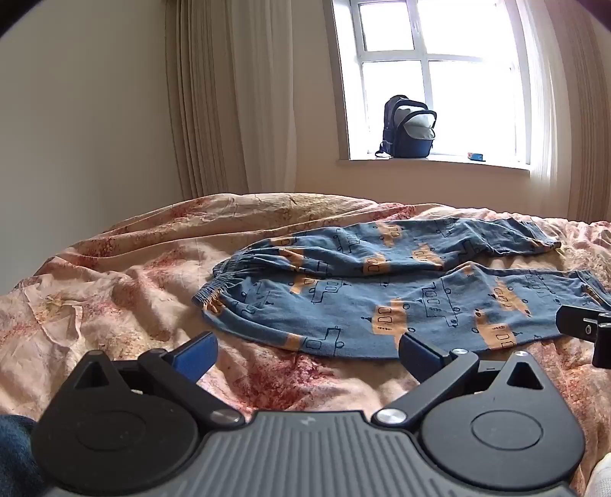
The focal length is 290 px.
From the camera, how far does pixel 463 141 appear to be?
197.4 centimetres

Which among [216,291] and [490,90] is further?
[490,90]

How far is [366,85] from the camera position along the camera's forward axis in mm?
2078

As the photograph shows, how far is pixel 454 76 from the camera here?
177.7cm

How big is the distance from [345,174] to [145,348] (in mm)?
1685

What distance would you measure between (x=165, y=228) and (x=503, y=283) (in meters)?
0.691

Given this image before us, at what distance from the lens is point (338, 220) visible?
0.581 metres

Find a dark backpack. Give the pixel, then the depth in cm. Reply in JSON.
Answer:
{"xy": [407, 128], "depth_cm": 158.3}

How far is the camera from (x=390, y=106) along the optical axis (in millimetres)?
1638

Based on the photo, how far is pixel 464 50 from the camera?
1.622m

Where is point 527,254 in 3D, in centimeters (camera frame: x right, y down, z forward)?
(39.6, -2.1, 40.3)

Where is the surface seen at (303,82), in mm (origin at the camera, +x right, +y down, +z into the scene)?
(-33, -1201, 1586)

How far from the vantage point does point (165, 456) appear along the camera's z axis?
4.3 cm

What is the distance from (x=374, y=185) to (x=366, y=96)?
102.6 centimetres

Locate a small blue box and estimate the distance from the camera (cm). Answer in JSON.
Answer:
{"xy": [475, 156], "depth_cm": 164.3}

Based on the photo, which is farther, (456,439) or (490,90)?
(490,90)

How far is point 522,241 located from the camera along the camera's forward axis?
1.367 ft

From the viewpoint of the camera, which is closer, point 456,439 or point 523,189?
point 456,439

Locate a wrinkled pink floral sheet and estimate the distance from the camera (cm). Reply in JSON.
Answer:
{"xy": [126, 291], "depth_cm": 41.8}

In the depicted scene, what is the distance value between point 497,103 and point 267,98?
1909 millimetres
